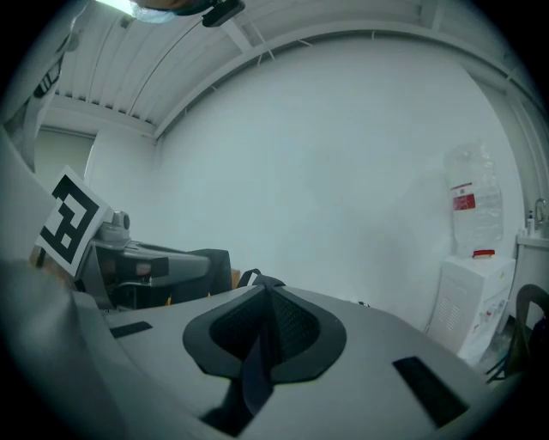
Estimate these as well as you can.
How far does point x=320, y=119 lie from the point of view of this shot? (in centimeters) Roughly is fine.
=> About 63 cm from the camera.
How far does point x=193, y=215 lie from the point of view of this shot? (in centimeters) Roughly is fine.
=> About 105 cm from the camera.
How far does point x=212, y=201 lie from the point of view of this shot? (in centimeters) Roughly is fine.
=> About 95 cm from the camera.
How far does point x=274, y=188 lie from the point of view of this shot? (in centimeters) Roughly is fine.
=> About 74 cm from the camera.
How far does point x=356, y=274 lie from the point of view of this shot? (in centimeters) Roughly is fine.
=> About 54 cm from the camera.
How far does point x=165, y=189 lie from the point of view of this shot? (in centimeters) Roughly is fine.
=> About 136 cm from the camera.
